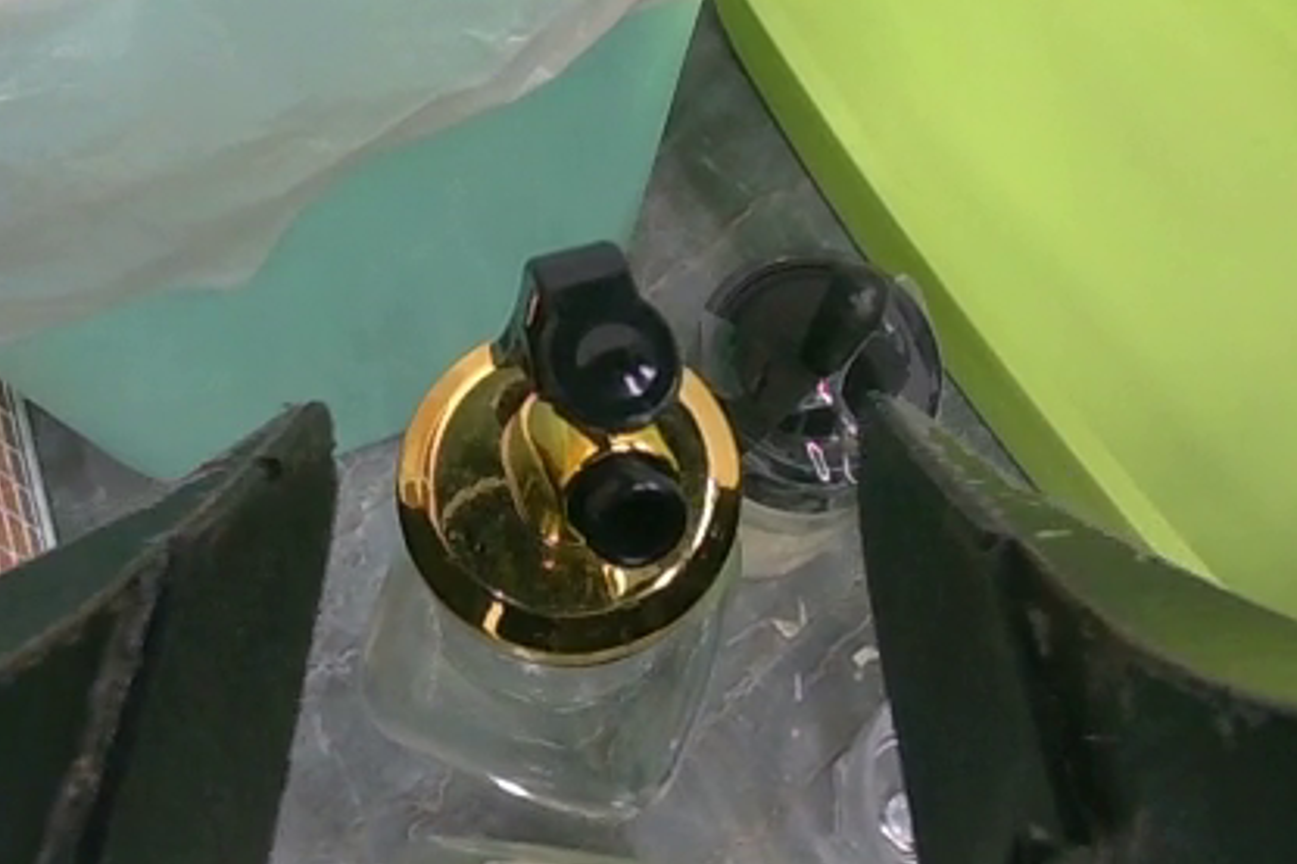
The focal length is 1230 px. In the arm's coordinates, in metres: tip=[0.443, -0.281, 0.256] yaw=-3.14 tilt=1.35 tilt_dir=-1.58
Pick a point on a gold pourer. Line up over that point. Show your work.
Gold pourer: at (568, 463)
Going straight down, the gripper lands at: (568, 718)
Error right in the picture ≈ -0.003 m
Error up in the picture ≈ -0.020 m (as if seen from straight overhead; perspective puts the point's pixel above the landing spot)
Picture right, in the arm's axes = (cos(yaw), sin(yaw)) = (cos(-3.14), sin(-3.14)) = (-1.000, -0.002)
Picture up, in the arm's axes = (-sin(yaw), cos(yaw)) = (0.002, -1.000)
Move = error right × picture right + error up × picture up = -0.003 × (-1.000, -0.002) + (-0.020) × (0.002, -1.000) = (0.003, 0.020) m
New position = tip + move = (0.443, -0.281) + (0.003, 0.020) = (0.446, -0.261) m
Length of the move = √(0.003² + 0.020²) = 0.02022 m
Lined up already (within 0.02 m)? 0.02022 ≥ 0.02, so no
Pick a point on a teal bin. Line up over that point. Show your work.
Teal bin: at (394, 276)
Going straight down, the gripper lands at: (568, 718)
Error right in the picture ≈ -0.041 m
Error up in the picture ≈ 0.071 m
Picture right, in the arm's axes = (cos(yaw), sin(yaw)) = (cos(-3.14), sin(-3.14)) = (-1.000, -0.002)
Picture up, in the arm's axes = (-sin(yaw), cos(yaw)) = (0.002, -1.000)
Move = error right × picture right + error up × picture up = -0.041 × (-1.000, -0.002) + 0.071 × (0.002, -1.000) = (0.041, -0.071) m
New position = tip + move = (0.443, -0.281) + (0.041, -0.071) = (0.484, -0.352) m
Length of the move = √(0.041² + (-0.071)²) = 0.082 m
Lined up already (within 0.02 m)? 0.082 ≥ 0.02, so no
